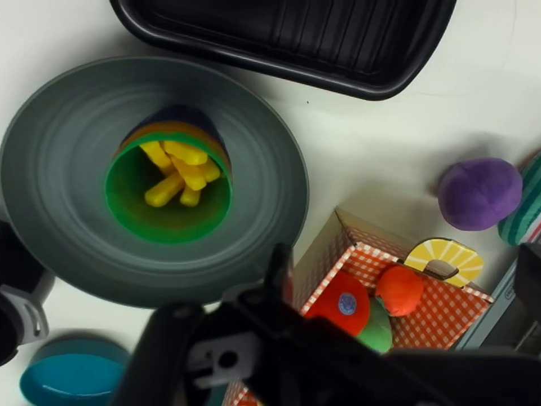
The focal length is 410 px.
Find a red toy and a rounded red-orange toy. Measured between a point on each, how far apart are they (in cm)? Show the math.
Red toy: at (344, 304), depth ~ 41.4 cm
Rounded red-orange toy: at (400, 291), depth ~ 45.5 cm
Offset across the image ~ 6.4 cm
Depth offset = 45.5 - 41.4 = 4.1 cm
Total distance = sqrt(offset across the image**2 + depth offset**2) = sqrt(6.4**2 + 4.1**2) = 7.6 cm
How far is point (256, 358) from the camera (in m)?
0.116
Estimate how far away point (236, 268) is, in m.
0.440
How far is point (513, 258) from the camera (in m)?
0.528
